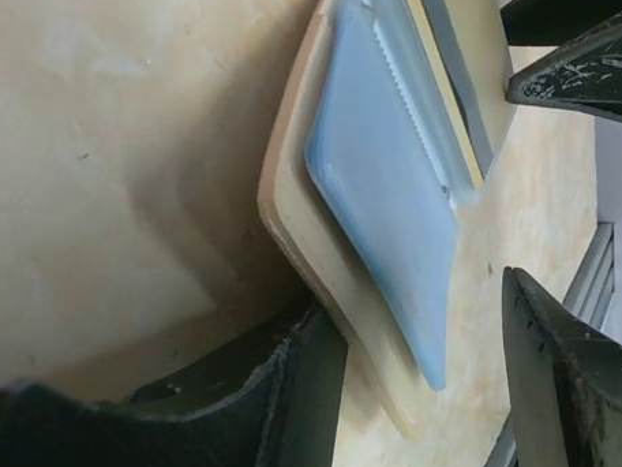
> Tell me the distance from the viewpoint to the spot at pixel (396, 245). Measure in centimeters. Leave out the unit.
14.3
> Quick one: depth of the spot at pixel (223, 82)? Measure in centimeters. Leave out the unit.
12.2
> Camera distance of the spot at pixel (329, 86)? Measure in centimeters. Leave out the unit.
12.2
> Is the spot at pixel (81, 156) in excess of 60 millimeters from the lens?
yep
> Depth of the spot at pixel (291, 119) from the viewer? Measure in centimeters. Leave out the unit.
11.3
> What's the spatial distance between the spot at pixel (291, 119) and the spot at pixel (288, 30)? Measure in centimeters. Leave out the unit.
3.5
